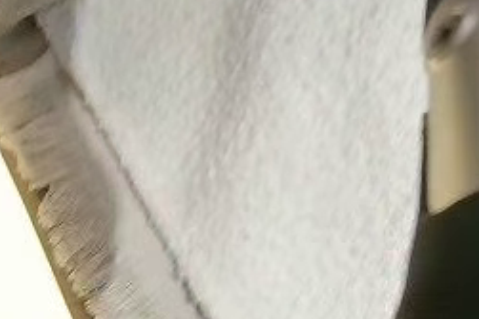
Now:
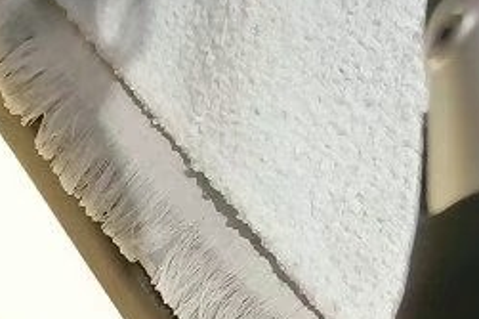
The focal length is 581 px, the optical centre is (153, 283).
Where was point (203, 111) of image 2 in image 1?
[196, 220]
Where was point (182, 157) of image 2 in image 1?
[169, 258]
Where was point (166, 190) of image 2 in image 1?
[150, 284]
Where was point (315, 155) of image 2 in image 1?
[294, 286]
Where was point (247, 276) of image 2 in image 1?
out of view
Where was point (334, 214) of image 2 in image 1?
out of view
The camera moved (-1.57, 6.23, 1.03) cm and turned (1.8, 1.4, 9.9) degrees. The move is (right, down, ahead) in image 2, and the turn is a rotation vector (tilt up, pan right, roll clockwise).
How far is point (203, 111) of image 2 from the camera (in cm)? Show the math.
Match in image 1: (196, 220)
Lens distortion: small
Corrected for the turn = (196, 220) rotated by (-1.8, -1.4, -9.9) degrees = (172, 233)
Parallax in y = 233 - 111 = 122 px
Pixels from centre = 233 - 283 = -50 px
Depth = (focal length * move down - pixels from centre * move ahead) / parallax = (581 * 6.23 - (-50) * 1.03) / 122 = (3619.63 - (-51.5)) / 122 = 3671.13 / 122 = 30.1 cm
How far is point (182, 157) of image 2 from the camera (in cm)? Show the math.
Match in image 1: (169, 258)
Lens distortion: small
Corrected for the turn = (169, 258) rotated by (-1.8, -1.4, -9.9) degrees = (152, 275)
Parallax in y = 275 - 157 = 118 px
Pixels from centre = 275 - 283 = -8 px
Depth = (focal length * move down - pixels from centre * move ahead) / parallax = (581 * 6.23 - (-8) * 1.03) / 118 = (3619.63 - (-8.24)) / 118 = 3627.87 / 118 = 30.7 cm
